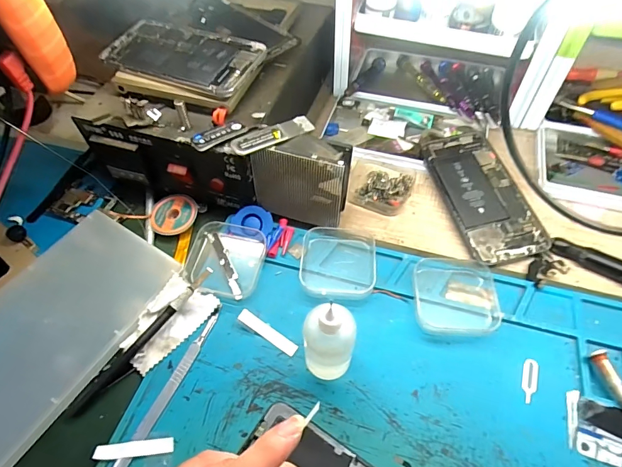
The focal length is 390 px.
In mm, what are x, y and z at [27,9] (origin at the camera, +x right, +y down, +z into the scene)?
(-168, -133, 231)

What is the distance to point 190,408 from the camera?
0.276 m

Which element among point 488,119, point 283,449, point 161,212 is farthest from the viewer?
point 488,119

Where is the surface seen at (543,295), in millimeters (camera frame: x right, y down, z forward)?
(190, 51, 318)

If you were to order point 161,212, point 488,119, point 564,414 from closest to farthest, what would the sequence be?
1. point 564,414
2. point 161,212
3. point 488,119

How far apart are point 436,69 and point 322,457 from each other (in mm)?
458

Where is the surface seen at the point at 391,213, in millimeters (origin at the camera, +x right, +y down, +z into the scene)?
(79, -20, 380)

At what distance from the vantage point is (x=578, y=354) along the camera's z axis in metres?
0.291

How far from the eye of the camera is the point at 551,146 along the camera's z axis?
42.9 cm

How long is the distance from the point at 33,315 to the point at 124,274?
0.227ft

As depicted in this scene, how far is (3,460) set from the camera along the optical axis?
24.8 cm

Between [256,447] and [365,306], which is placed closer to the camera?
[256,447]

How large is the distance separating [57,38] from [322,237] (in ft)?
0.791

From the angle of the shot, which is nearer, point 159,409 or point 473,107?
point 159,409

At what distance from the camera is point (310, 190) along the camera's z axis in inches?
12.99

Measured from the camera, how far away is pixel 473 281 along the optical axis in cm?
32.9

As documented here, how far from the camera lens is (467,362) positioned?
0.292 metres

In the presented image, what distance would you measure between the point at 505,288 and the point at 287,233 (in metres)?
0.192

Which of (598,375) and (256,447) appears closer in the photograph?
(256,447)

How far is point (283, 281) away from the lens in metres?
0.335

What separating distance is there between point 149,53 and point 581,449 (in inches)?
17.60

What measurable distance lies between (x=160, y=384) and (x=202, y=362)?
3.3 cm

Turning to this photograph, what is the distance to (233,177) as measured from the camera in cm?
33.1
